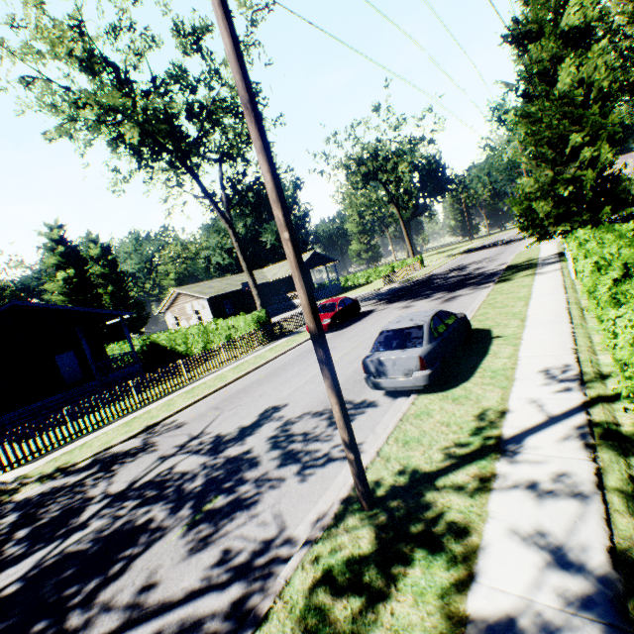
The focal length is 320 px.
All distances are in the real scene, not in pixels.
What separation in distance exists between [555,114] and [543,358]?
18.0 meters

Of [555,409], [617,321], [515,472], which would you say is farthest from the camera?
[555,409]

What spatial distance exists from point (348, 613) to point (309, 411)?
5.47m

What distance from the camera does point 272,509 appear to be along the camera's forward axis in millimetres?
5309

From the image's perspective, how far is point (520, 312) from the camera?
11664mm

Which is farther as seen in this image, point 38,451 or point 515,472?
point 38,451

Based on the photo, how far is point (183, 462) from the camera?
7.89 metres

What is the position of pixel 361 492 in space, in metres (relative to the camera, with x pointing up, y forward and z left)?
(-2.50, 4.51, -0.63)

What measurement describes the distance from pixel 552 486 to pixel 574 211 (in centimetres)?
2092

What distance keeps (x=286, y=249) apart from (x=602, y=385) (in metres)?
6.44

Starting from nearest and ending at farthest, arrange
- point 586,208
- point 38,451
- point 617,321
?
point 617,321 < point 38,451 < point 586,208

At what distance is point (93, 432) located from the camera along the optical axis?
12.3m

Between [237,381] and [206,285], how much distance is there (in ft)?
94.3

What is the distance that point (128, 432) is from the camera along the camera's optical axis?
1111cm

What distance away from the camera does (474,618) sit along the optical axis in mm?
2936

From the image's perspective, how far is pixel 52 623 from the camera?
4324 millimetres

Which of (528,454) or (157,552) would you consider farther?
(157,552)

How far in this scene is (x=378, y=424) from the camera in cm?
702

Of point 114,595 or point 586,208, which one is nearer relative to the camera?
point 114,595

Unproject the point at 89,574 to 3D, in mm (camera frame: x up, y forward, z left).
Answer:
(-4090, 5043, 3617)

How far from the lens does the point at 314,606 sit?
345 centimetres

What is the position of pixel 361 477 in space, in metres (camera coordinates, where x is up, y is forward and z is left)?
(-2.27, 4.46, -0.62)

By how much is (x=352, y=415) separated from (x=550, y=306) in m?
8.77
